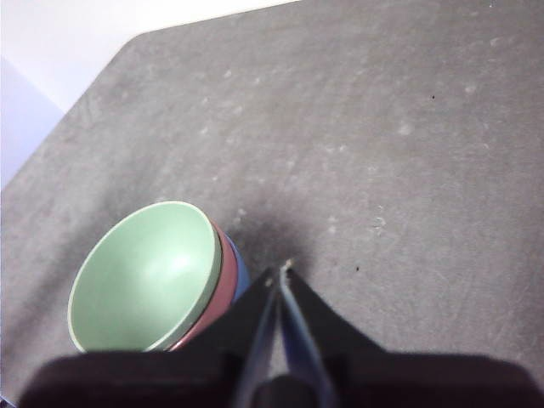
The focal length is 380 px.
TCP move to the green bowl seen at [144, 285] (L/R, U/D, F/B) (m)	left: 0.136, then down: 0.147, then forward: 0.219
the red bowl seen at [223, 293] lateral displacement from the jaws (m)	left: 0.044
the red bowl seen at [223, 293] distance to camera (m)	0.311
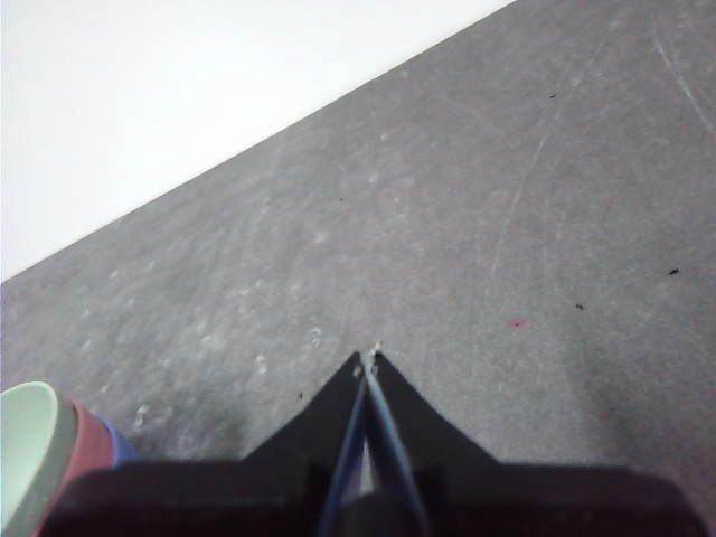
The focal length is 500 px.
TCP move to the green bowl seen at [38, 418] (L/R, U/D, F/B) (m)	left: 0.205, then down: 0.131, then forward: 0.146
